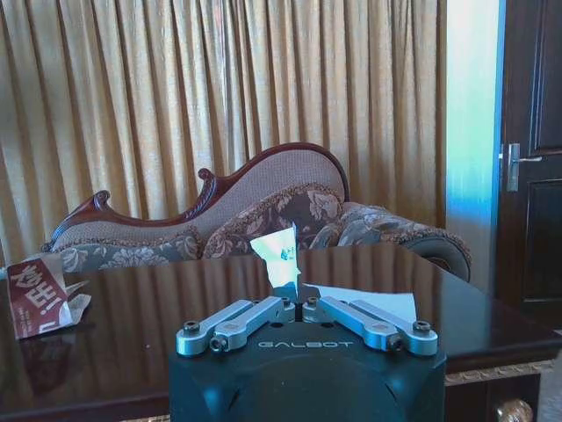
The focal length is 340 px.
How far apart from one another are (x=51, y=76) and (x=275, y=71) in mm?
1466

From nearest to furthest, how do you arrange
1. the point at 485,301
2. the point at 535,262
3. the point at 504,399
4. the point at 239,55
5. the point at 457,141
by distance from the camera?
the point at 504,399
the point at 485,301
the point at 535,262
the point at 457,141
the point at 239,55

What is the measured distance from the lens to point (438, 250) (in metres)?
1.18

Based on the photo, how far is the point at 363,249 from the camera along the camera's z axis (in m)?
0.77

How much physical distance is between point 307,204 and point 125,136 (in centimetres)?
140.5

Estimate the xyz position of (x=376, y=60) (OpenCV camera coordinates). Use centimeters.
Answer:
(72.3, -111.6, 250.4)

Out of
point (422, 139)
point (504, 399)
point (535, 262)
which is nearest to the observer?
point (504, 399)

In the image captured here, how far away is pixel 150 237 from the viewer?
1778 millimetres

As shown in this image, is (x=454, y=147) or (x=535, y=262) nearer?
(x=535, y=262)

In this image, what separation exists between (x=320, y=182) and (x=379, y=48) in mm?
1285

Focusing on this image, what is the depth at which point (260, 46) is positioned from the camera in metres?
2.36

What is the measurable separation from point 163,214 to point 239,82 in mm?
1055

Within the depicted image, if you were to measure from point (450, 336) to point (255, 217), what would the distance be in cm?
133.4

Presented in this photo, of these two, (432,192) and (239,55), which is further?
(432,192)

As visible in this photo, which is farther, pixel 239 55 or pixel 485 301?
pixel 239 55

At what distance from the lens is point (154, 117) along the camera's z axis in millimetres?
2308

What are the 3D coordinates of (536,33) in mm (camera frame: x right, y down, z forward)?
(1217, -838, 1605)

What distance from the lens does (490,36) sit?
1748 millimetres

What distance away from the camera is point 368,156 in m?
2.58

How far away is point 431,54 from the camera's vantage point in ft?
8.25

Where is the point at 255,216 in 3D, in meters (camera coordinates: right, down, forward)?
(-0.111, 0.020, 1.708)

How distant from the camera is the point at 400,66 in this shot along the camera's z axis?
2.53m

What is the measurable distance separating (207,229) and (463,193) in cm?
153.6
